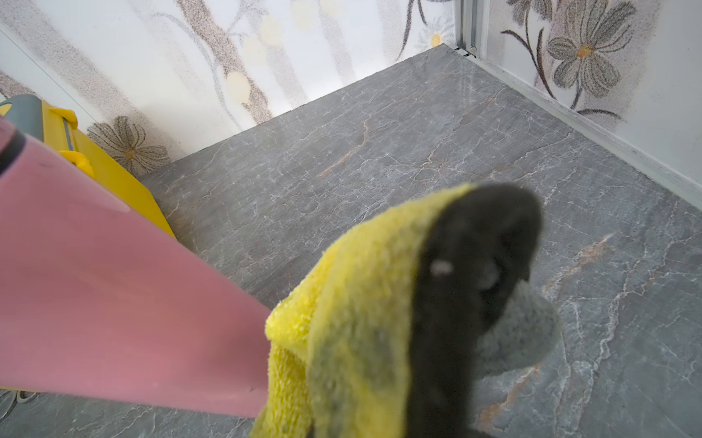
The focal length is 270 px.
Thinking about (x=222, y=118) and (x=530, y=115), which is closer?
(x=530, y=115)

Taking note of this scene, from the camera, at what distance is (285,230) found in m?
0.30

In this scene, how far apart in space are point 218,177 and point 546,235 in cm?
40.5

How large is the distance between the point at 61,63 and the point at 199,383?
463mm

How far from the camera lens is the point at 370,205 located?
0.941ft

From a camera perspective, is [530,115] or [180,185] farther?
[180,185]

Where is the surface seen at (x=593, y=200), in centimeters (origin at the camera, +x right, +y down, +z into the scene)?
(21.0, -1.5, 22.1)

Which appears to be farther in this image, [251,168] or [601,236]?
[251,168]

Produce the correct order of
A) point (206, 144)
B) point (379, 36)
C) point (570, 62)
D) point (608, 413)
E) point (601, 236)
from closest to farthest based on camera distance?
1. point (608, 413)
2. point (601, 236)
3. point (570, 62)
4. point (379, 36)
5. point (206, 144)

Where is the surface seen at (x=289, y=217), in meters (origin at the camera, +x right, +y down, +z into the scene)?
(-0.068, -0.003, 0.311)

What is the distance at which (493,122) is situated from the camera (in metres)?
0.31

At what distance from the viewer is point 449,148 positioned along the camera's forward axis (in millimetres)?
302

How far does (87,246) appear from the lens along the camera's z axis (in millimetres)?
89

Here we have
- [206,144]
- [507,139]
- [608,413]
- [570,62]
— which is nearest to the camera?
[608,413]

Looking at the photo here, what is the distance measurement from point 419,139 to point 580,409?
265mm

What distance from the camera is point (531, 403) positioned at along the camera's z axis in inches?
6.35

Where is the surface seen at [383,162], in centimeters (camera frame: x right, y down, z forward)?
(4.0, -6.4, 32.0)

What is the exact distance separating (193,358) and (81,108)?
46.7 centimetres

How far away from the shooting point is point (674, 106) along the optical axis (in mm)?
242

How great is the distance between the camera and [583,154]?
0.25 metres

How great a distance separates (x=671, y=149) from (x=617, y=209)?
0.427 ft

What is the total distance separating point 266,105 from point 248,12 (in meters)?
0.12

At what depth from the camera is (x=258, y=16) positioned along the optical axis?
1.221ft
